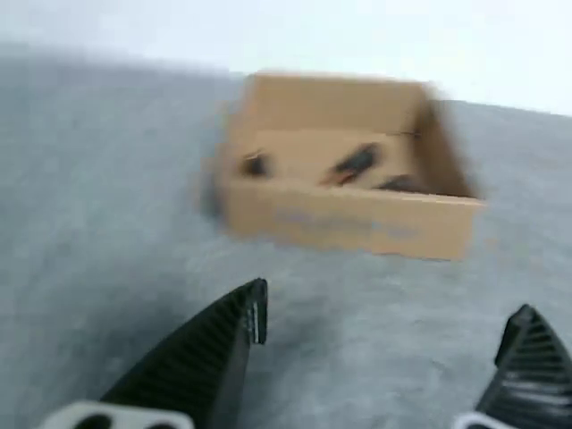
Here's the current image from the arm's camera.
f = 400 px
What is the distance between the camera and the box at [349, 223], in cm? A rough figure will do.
Looks like 25 centimetres.
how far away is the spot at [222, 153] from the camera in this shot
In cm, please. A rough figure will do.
Somewhere near 32 centimetres.
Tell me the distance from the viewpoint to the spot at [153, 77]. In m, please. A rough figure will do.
Estimated at 0.40 metres.
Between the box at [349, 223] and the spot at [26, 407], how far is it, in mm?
Best guess: 187 millimetres.
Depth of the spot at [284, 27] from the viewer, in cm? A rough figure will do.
The camera is 42 centimetres from the spot at [284, 27].
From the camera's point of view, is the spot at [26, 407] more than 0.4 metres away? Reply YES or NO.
NO
